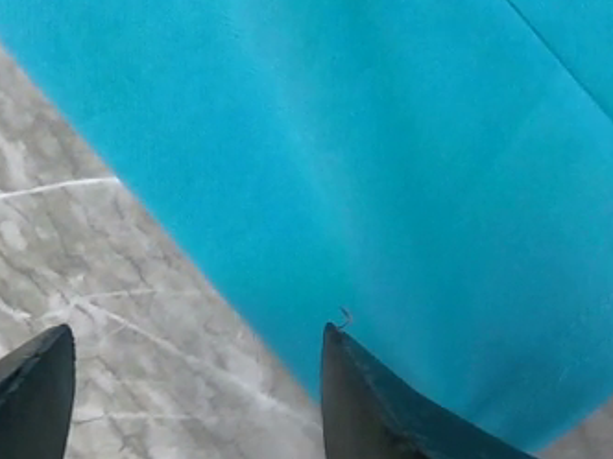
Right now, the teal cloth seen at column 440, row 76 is 89 mm from the gripper tips.
